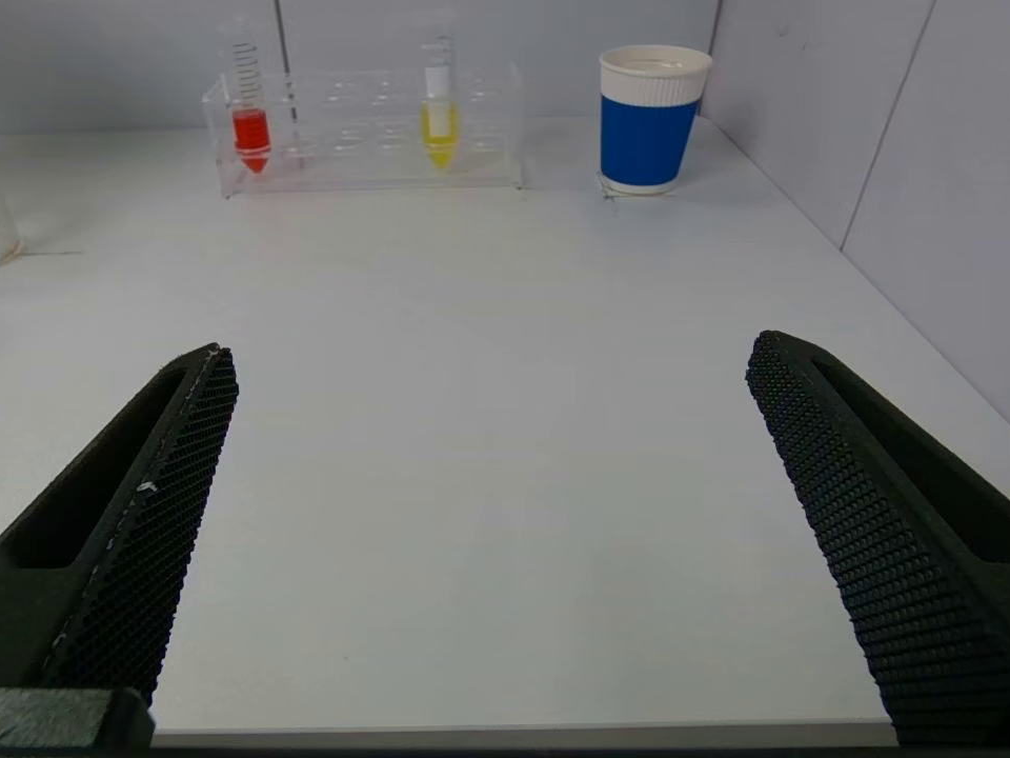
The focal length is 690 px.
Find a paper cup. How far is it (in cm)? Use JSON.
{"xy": [651, 72], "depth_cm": 45.9}
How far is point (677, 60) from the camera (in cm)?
50.1
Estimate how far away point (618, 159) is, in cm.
50.7
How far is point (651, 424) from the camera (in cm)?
32.1
